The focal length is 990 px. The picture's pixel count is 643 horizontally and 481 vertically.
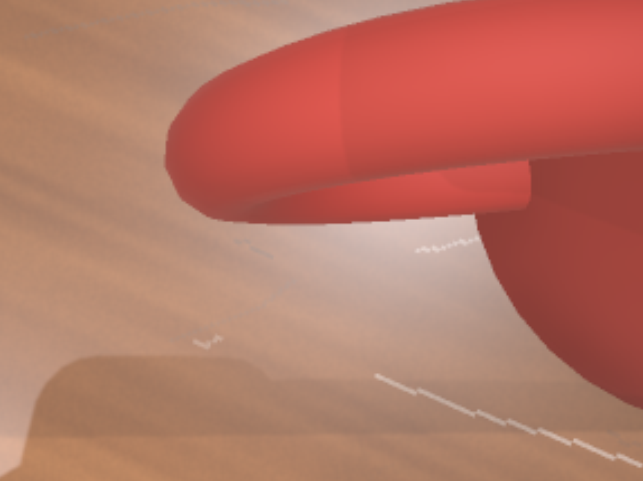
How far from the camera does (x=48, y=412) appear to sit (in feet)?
0.42

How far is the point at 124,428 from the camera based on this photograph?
0.13m

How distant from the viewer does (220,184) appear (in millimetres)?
70

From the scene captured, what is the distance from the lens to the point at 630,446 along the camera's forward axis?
133 millimetres

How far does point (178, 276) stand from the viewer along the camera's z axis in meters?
0.13

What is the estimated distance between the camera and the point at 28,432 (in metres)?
0.13

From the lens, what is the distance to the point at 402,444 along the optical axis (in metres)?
0.13

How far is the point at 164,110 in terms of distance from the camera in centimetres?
13.0

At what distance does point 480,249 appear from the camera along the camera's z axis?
133 mm
